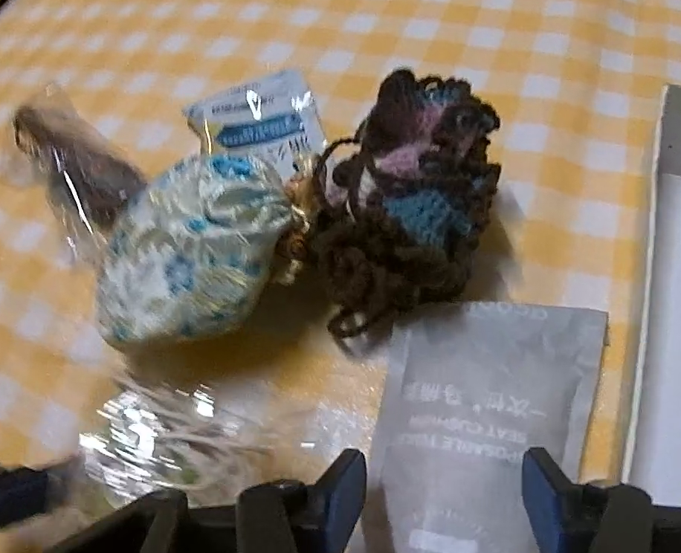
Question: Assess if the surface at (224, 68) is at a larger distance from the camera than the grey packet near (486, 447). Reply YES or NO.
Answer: YES

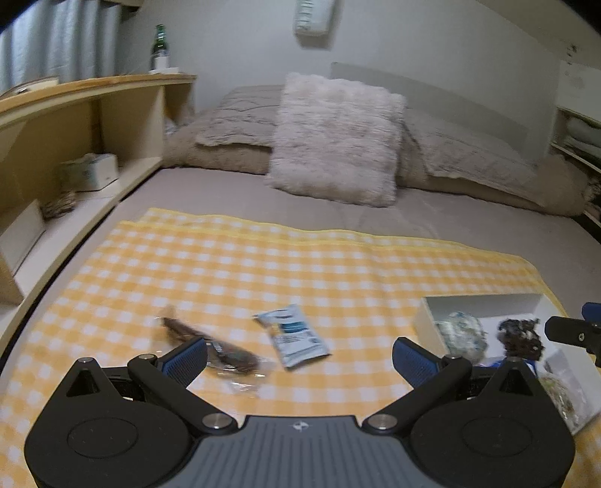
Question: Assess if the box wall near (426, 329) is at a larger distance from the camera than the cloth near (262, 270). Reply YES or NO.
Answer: NO

